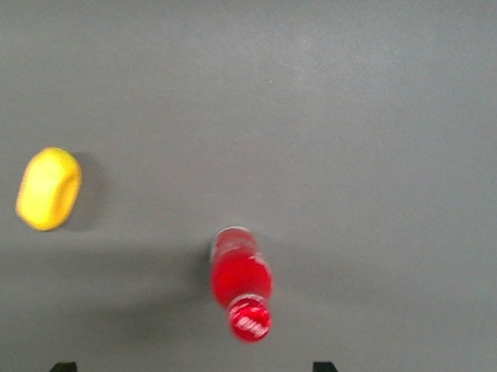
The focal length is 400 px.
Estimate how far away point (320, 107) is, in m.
0.397
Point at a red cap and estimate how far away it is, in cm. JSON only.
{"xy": [248, 312], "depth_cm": 24.5}
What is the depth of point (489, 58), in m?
0.395
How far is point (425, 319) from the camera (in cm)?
45.3
